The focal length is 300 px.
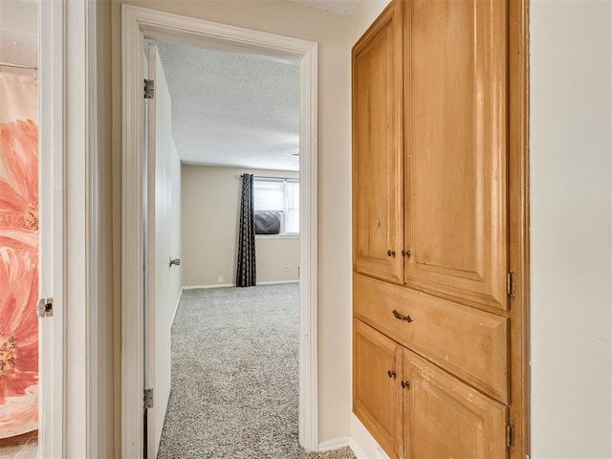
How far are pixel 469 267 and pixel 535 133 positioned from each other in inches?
16.0

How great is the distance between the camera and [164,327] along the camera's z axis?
188 cm

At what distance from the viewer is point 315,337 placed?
5.32 ft

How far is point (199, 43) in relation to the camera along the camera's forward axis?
1.50 meters

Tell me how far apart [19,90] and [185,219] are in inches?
206

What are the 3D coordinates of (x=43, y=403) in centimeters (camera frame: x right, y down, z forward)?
(-83, 55, 93)

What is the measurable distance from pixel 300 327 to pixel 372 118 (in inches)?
46.3

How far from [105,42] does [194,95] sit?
1.61 metres

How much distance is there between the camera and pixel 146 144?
1.50 metres

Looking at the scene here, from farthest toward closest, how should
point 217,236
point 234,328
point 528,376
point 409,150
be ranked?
point 217,236 → point 234,328 → point 409,150 → point 528,376

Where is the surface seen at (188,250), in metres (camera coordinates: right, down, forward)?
(-2.32, 0.41, 5.90)

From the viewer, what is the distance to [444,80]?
1.02 metres

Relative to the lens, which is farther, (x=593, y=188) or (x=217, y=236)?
(x=217, y=236)

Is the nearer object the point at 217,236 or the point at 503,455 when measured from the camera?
the point at 503,455

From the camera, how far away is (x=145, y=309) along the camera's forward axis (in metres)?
1.46

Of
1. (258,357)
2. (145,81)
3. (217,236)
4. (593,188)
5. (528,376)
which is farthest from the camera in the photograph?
(217,236)

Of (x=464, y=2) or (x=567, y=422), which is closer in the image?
(x=567, y=422)

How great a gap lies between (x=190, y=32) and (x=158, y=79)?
1.15 ft

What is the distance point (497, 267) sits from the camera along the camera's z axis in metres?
0.83

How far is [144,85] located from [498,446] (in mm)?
1980

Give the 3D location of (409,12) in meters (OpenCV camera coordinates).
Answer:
(0.42, -0.87, 1.20)

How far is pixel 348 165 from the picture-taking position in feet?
5.55

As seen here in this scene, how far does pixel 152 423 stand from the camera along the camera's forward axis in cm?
146
